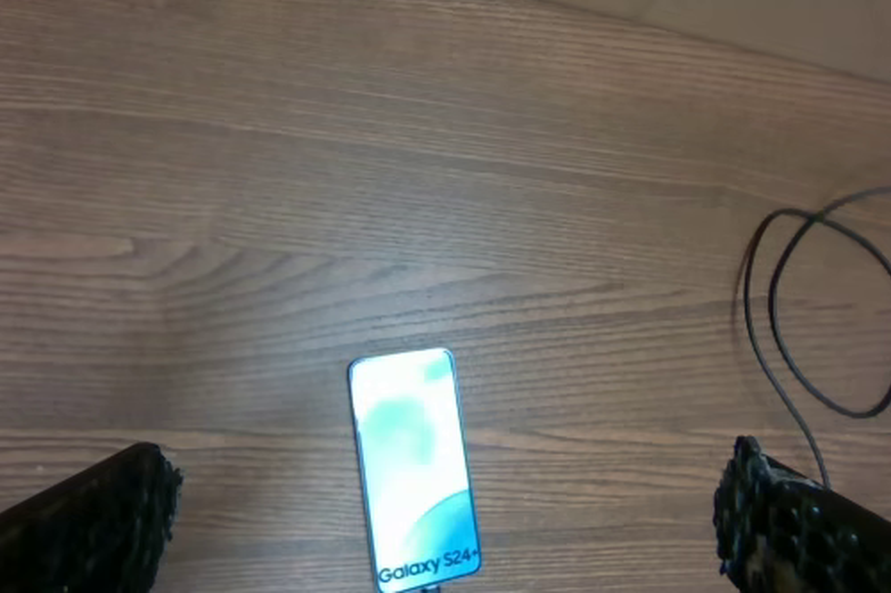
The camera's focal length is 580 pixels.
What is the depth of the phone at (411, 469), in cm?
40.9
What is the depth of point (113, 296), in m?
0.375
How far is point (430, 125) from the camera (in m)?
0.468
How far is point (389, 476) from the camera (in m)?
0.399
